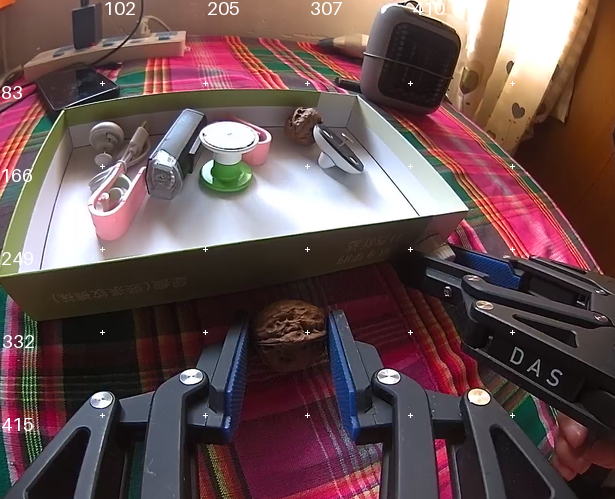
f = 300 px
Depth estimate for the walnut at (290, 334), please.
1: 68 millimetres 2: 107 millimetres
2

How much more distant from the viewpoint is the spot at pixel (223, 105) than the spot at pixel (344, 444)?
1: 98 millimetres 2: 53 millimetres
1

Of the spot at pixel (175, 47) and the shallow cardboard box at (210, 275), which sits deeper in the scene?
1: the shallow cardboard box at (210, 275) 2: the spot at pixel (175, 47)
2

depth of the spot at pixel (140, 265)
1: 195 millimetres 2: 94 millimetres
2

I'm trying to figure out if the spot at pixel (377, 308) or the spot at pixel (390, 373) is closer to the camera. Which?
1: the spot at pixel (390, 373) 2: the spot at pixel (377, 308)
1

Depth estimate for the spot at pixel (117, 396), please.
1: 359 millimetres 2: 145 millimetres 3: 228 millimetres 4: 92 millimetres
4

